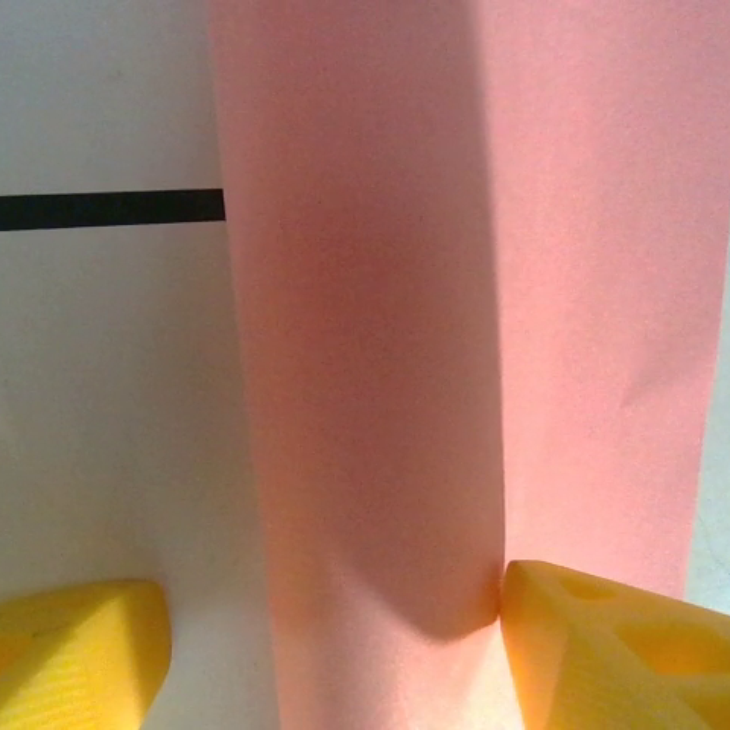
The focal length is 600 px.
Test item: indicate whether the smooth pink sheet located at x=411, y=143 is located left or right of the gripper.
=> Right.
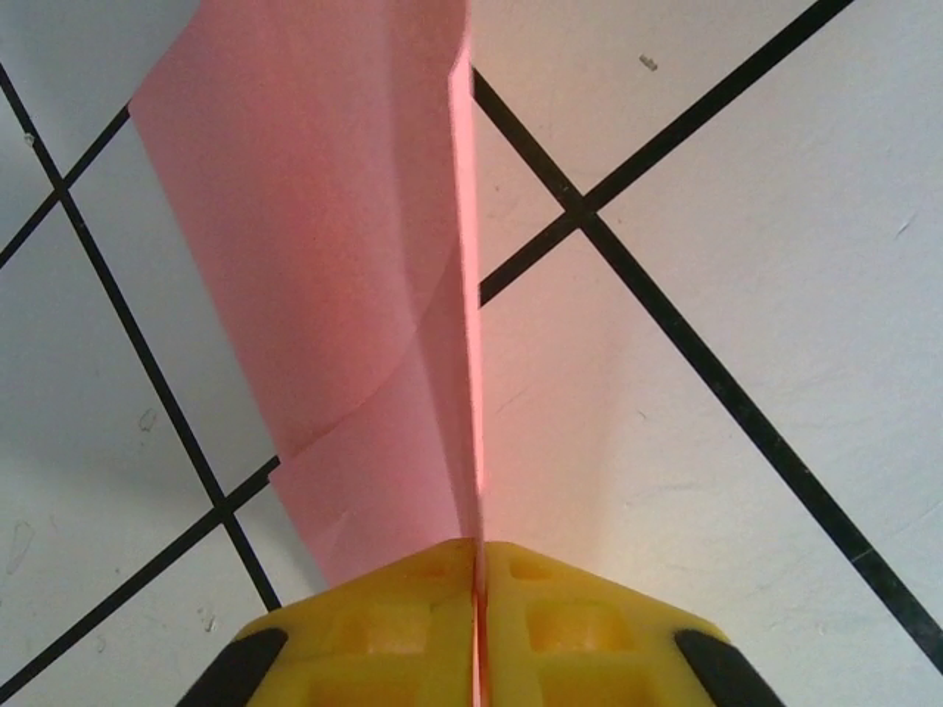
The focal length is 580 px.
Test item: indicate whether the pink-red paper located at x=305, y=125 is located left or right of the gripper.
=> Left.
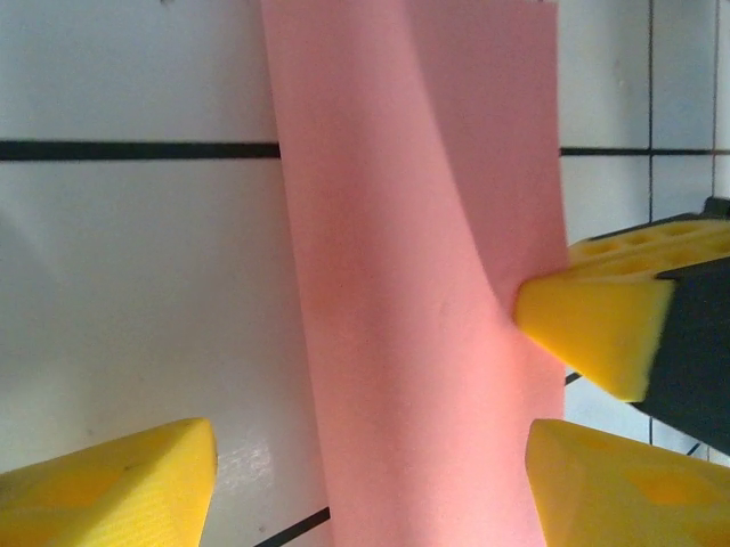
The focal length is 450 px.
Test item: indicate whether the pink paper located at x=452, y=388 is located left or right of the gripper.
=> Right.
